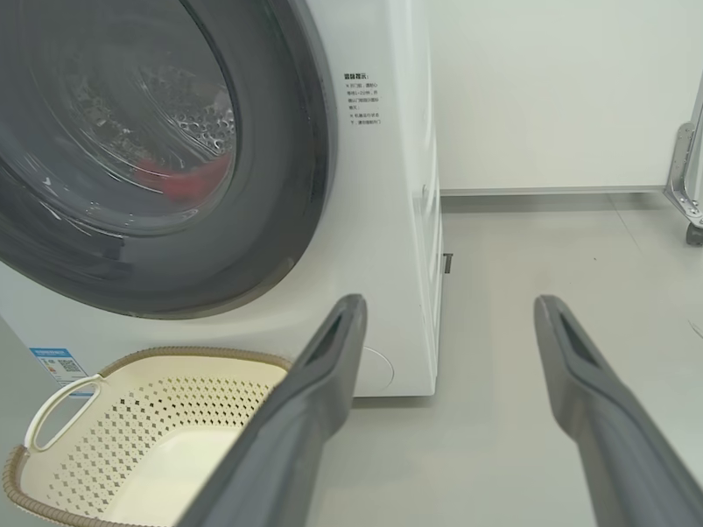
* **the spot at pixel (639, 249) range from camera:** 820mm.
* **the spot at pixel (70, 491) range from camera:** 524mm.
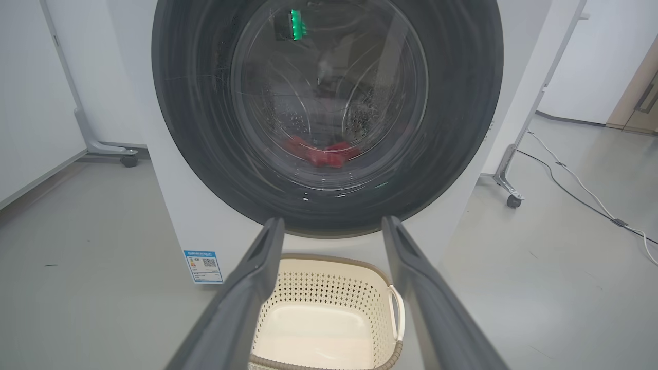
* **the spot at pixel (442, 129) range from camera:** 365mm.
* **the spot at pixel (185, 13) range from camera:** 273mm.
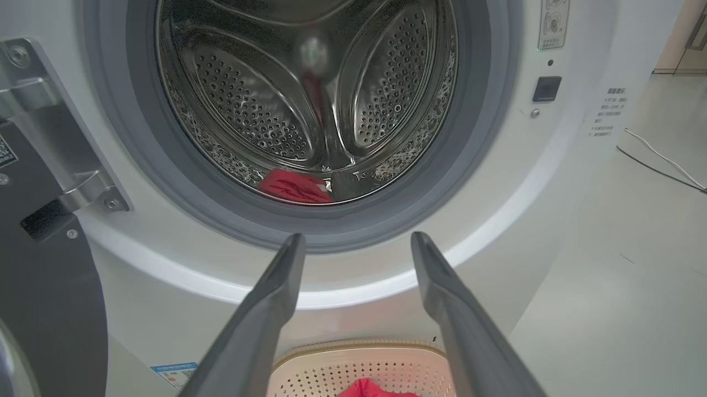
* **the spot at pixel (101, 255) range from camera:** 233mm.
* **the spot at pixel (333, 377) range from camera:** 379mm.
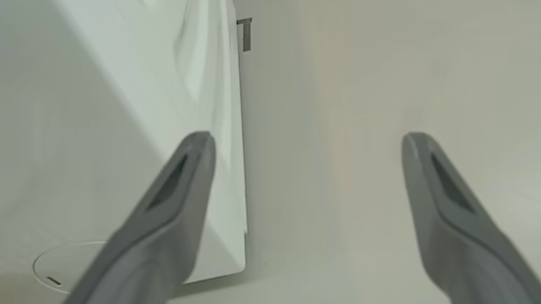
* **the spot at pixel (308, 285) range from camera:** 435mm.
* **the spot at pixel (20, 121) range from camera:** 259mm.
